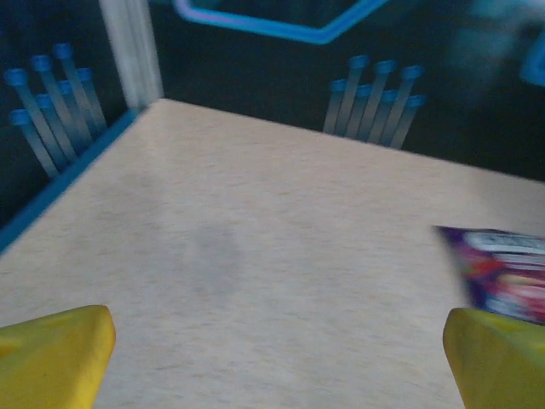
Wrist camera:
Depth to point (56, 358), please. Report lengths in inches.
2.9 inches from the camera.
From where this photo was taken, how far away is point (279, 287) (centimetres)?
Roughly 35.6 centimetres from the viewpoint.
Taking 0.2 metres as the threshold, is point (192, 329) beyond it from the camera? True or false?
True.
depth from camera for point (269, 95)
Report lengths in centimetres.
It's about 54.2 centimetres away.
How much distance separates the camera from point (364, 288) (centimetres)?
That's 36.3 centimetres.
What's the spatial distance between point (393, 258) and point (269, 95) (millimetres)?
Close to 322 millimetres.
